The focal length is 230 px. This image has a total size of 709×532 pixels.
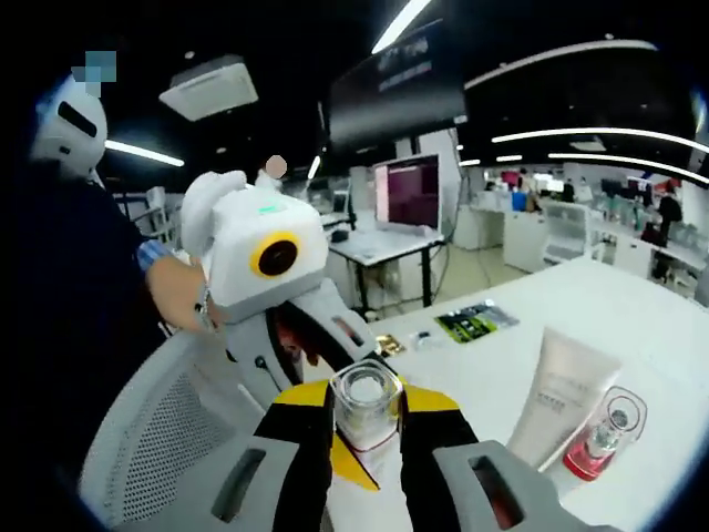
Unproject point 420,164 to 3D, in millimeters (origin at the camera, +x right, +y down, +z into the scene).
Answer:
(151, -330, 621)

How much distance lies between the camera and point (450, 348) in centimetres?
39.1

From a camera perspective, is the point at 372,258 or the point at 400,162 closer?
the point at 372,258

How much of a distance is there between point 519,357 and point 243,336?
40.3 cm

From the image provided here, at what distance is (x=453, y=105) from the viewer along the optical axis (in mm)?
405

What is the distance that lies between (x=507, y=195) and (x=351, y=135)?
268.1 cm

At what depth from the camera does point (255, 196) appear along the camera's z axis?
4.23 inches

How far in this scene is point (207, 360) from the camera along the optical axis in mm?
199

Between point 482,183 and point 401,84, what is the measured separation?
438.2 cm

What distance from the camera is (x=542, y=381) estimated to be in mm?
111

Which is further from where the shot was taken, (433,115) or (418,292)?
(418,292)

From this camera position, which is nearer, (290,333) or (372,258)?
(290,333)

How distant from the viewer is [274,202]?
0.107 meters

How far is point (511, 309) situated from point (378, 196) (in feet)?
2.031

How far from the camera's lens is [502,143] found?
389.9 cm

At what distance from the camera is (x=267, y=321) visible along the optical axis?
5.39 inches

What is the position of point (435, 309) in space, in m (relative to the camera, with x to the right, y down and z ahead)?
(0.158, 0.076, 0.533)

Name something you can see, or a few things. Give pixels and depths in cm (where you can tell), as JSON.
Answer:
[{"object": "clear square-capped bottle", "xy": [367, 403]}, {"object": "white tube", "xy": [561, 397]}, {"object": "white table", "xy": [622, 299]}, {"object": "white mesh chair", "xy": [155, 432]}, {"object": "green leaflet", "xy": [474, 323], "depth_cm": 45.1}]
